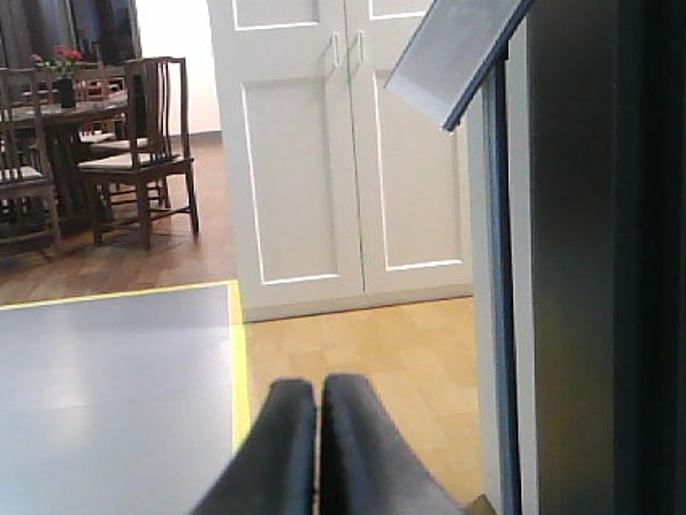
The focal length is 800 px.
What's the z-distance of point 267,104 from the camera?
Answer: approximately 2.71 meters
Say whether point 430,270 sits closer to the lens than point 184,370 does. (yes/no)
Answer: no
Estimate how far from the lens point 176,307 is.
Answer: approximately 3.09 meters
Depth of point 294,180 from the viewer?
Answer: approximately 2.80 meters
Please tell me the depth of point 375,218 as seen from the camera.
Answer: approximately 2.87 meters
Depth reading at point 370,249?
Answer: approximately 2.89 meters
